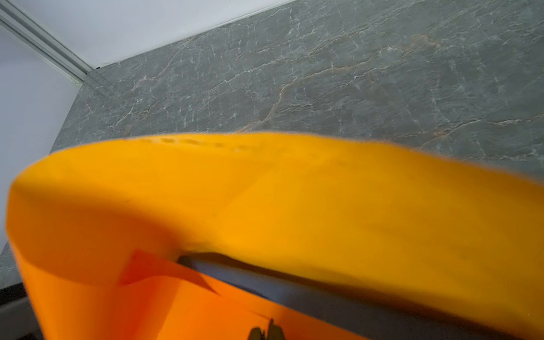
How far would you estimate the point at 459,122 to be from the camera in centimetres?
22.9

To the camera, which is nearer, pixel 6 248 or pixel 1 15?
pixel 6 248

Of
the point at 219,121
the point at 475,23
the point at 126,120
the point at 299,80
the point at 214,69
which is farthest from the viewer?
the point at 126,120

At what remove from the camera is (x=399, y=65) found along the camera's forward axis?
0.275 m

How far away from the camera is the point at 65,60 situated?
59.5 centimetres

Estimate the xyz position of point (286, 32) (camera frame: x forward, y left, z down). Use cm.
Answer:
(36.8, -1.8, -16.3)

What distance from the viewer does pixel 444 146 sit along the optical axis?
226 millimetres

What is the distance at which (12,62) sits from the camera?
53.1 cm

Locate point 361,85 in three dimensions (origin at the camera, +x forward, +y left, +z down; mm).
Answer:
(284, -87, -77)

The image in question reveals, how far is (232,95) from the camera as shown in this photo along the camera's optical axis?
366 mm

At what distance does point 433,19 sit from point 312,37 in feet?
0.406

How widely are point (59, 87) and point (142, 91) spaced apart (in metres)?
0.260

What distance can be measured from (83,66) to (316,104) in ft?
1.875

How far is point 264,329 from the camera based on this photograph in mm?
95

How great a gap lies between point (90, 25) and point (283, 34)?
394mm

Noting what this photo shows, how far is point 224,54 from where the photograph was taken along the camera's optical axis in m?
0.410

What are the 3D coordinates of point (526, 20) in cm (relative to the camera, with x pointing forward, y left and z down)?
(24.0, -20.5, -11.3)

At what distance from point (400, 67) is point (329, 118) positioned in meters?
0.077

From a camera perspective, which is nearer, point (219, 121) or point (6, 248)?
point (219, 121)

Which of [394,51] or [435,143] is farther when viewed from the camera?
[394,51]

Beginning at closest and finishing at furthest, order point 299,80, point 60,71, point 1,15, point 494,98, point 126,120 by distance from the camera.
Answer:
point 494,98 → point 299,80 → point 126,120 → point 1,15 → point 60,71

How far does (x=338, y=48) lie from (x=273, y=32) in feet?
0.340

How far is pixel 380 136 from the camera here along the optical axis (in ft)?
0.833
